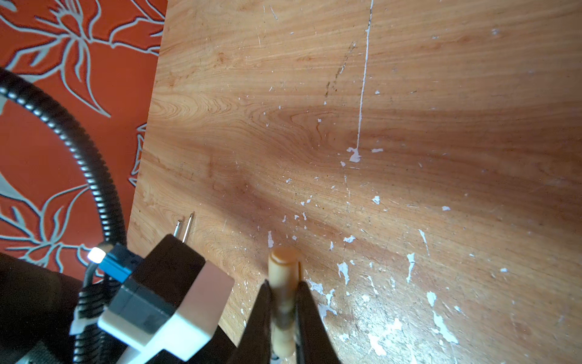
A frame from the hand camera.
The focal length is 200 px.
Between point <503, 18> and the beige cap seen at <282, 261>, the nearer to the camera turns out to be the beige cap seen at <282, 261>.
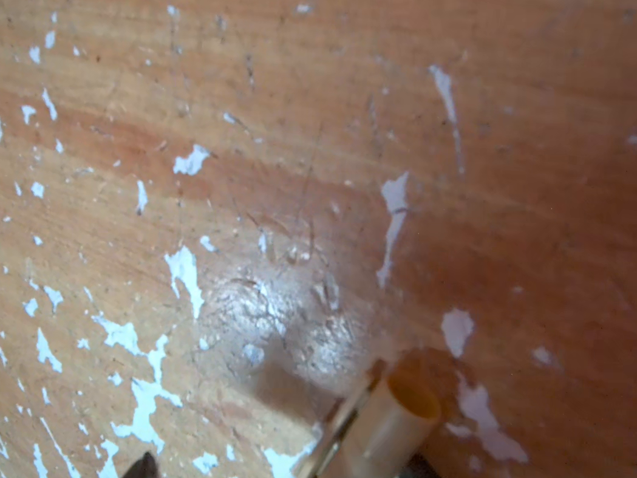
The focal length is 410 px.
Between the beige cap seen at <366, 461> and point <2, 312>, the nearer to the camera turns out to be the beige cap seen at <366, 461>.
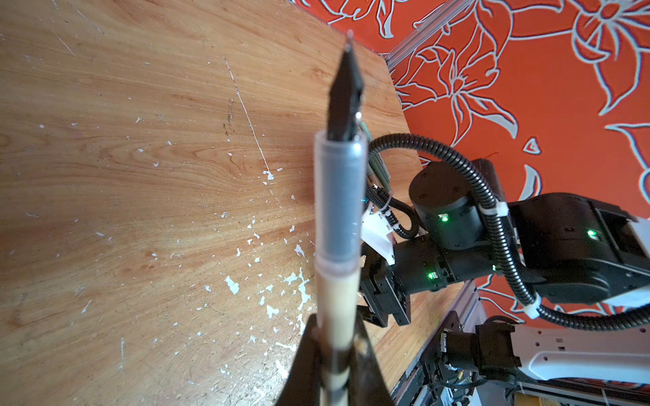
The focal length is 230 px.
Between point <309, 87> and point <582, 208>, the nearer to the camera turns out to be point <582, 208>.
